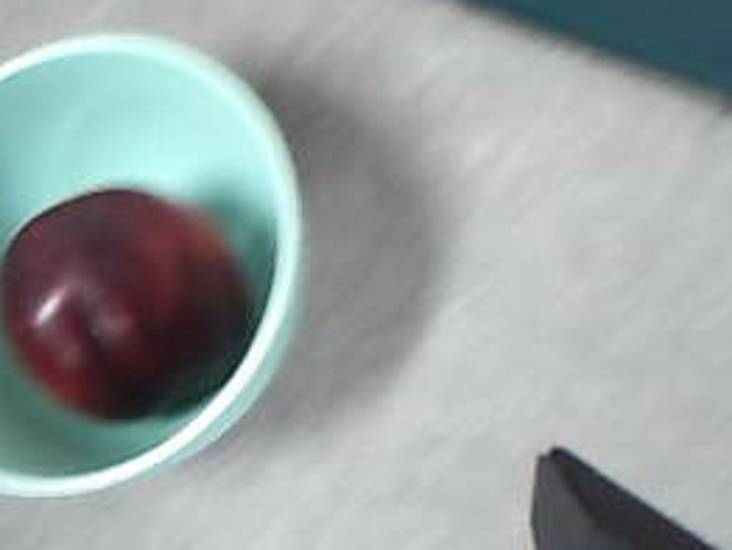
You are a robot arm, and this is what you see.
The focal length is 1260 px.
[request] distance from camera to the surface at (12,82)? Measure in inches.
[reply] 13.2 inches.
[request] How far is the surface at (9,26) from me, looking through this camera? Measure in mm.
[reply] 402 millimetres.
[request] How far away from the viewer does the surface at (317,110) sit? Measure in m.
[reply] 0.367 metres.
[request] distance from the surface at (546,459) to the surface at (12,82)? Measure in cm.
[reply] 24.9 centimetres.
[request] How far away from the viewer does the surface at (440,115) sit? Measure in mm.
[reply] 357 millimetres.
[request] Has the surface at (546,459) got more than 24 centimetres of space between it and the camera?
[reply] No.
